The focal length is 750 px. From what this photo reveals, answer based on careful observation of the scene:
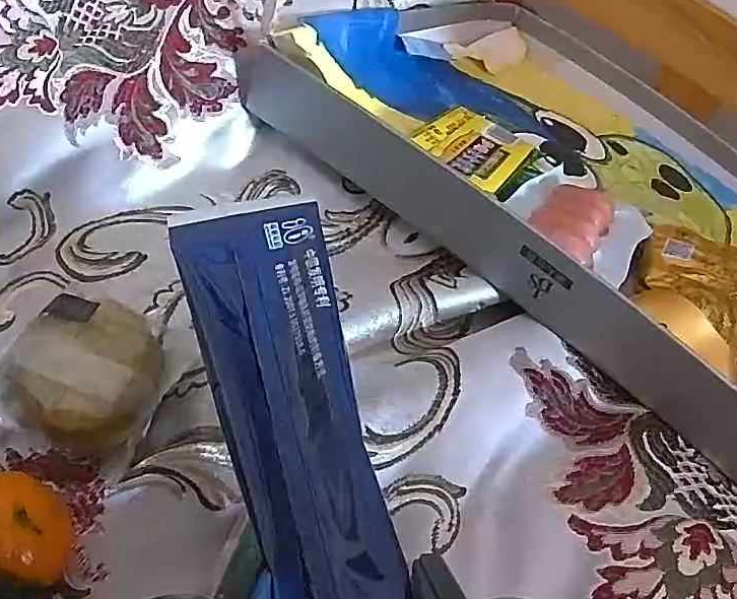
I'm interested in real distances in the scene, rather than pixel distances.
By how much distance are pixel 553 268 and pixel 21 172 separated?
0.709 ft

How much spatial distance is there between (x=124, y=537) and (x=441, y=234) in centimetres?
17.0

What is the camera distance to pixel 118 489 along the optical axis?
0.736 feet

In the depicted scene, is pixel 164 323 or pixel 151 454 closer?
pixel 151 454

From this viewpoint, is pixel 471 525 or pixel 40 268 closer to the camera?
pixel 471 525

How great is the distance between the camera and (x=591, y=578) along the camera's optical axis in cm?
23.0

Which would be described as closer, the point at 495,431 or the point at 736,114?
the point at 495,431

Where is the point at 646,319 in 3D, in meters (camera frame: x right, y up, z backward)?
(0.099, -0.005, -0.258)

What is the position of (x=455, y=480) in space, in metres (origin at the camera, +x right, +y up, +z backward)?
(0.028, -0.058, -0.240)

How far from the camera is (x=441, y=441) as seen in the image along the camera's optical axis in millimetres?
244

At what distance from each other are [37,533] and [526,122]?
13.65 inches

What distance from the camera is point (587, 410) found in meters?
0.270

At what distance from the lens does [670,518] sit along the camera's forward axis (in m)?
0.237

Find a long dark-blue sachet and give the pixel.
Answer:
[285,391]

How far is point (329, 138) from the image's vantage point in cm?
32.6

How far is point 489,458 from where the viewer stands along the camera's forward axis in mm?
249

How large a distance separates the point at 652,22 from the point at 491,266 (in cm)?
27.2

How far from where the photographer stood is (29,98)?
0.305 m

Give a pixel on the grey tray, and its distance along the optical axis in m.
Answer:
[592,310], 0.272 m
